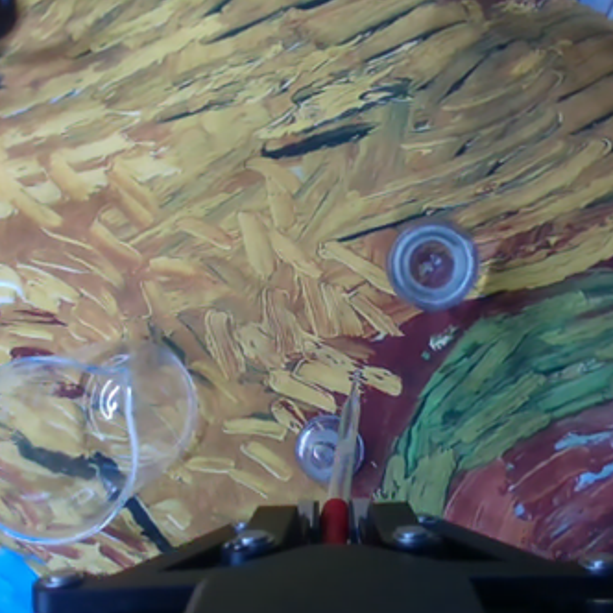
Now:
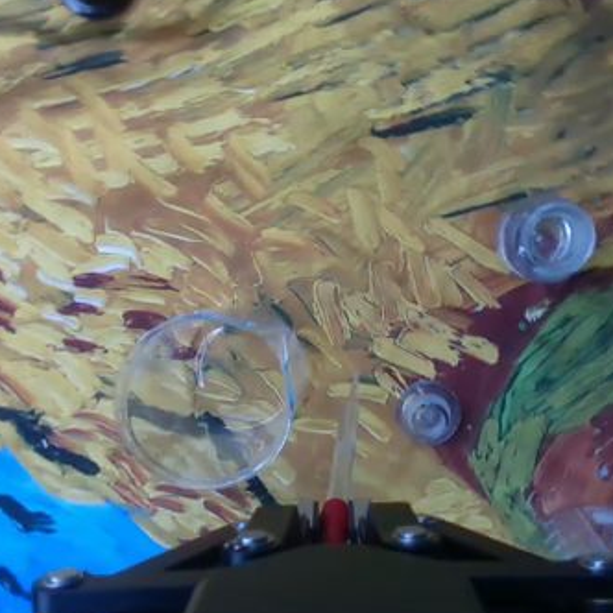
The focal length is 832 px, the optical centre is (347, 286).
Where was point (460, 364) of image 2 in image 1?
[362, 397]
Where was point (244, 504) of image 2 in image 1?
[141, 549]
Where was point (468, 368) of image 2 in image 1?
[370, 400]
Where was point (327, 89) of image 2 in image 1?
[215, 109]
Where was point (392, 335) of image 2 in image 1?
[288, 367]
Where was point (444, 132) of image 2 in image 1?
[338, 150]
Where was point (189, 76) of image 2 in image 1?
[70, 100]
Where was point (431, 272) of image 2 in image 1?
[327, 299]
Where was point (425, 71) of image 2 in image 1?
[317, 86]
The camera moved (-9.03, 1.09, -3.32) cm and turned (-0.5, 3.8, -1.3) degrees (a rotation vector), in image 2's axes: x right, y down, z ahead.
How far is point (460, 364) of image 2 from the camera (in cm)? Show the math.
Same point in image 1: (362, 397)
Lens distortion: small
Without the rotation = (362, 397) rotated by (0.5, -3.8, 1.3) degrees = (304, 389)
Shift in x = 304 − 460 = -156 px
Pixels from centre = 304 − 347 = -43 px
Depth = (focal length × move right − pixels from centre × move ahead) ÷ shift = (832 × (-9.03) − (-43) × (-3.32)) ÷ (-156) = (-7512.96 − 142.76) ÷ (-156) = -7655.72 ÷ (-156) = 49.1 cm
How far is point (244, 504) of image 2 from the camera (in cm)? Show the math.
Same point in image 1: (141, 549)
Lens distortion: small
Without the rotation = (141, 549) rotated by (0.5, -3.8, 1.3) degrees = (76, 541)
Shift in x = 76 − 244 = -168 px
Pixels from centre = 76 − 347 = -271 px
Depth = (focal length × move right − pixels from centre × move ahead) ÷ shift = (832 × (-9.03) − (-271) × (-3.32)) ÷ (-168) = (-7512.96 − 899.72) ÷ (-168) = -8412.68 ÷ (-168) = 50.1 cm
